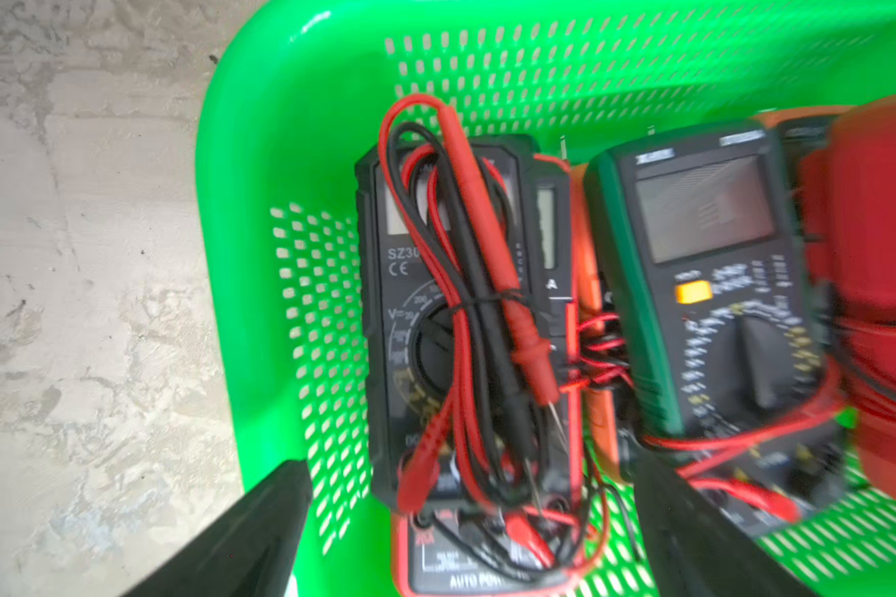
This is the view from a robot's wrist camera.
If the robot picked up the bright green perforated plastic basket at pixel column 238, row 198, it would carry it to the dark green-edged multimeter at pixel column 716, row 282 by moving it to the right in the frame.
The vertical direction in the image that takes the gripper toward the dark green-edged multimeter at pixel column 716, row 282 is up.
